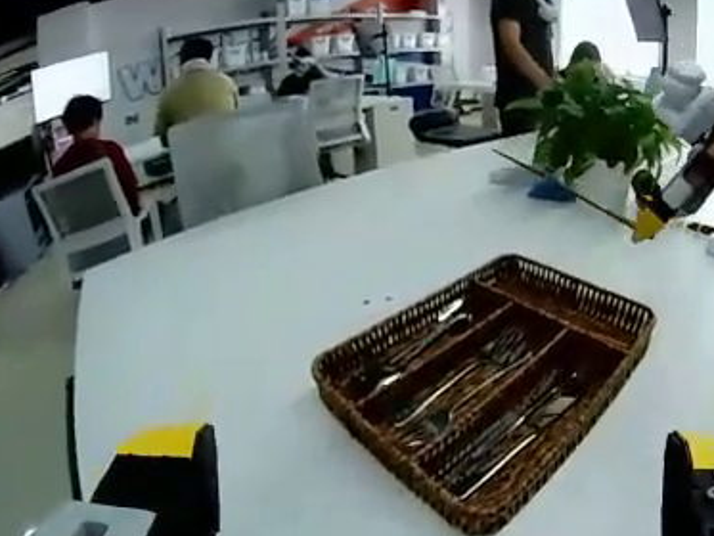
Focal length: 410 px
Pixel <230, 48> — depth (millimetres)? It's 3938 millimetres away.
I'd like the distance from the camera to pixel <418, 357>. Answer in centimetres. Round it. Its depth is about 47 centimetres.
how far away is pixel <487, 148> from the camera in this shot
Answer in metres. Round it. Pixel <487, 148> sits about 1.36 metres away.
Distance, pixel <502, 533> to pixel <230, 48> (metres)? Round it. ~4.80 metres
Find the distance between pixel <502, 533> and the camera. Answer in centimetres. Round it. It's about 27 centimetres away.
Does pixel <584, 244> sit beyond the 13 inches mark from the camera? yep
